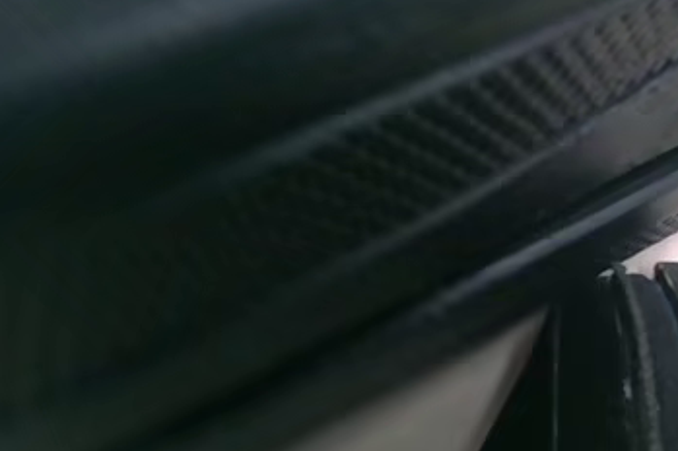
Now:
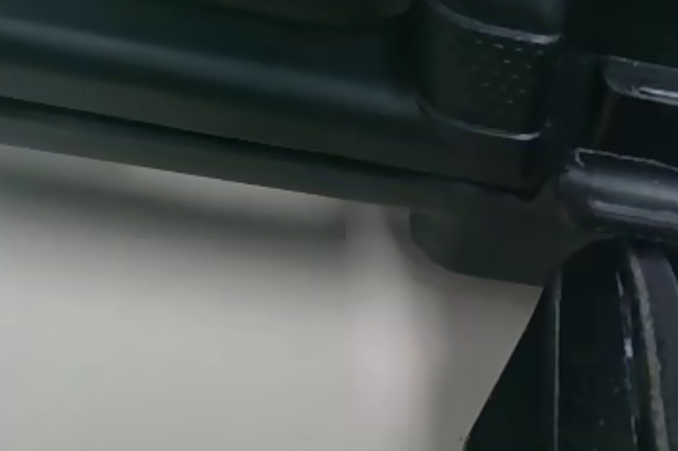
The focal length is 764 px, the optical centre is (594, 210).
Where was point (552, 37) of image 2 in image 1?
moved
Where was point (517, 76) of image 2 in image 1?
moved
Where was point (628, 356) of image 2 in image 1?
on the gripper
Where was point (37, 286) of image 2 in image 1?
out of view
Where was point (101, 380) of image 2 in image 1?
out of view
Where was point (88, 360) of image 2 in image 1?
out of view
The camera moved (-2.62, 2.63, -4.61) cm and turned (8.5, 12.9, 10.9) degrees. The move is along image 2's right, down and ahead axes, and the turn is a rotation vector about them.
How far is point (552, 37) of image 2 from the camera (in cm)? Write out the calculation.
Same point in image 1: it moved, so can't triangulate
Estimated depth ~ 6.7 cm
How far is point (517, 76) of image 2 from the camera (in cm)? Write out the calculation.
Same point in image 1: it moved, so can't triangulate
Estimated depth ~ 6.9 cm
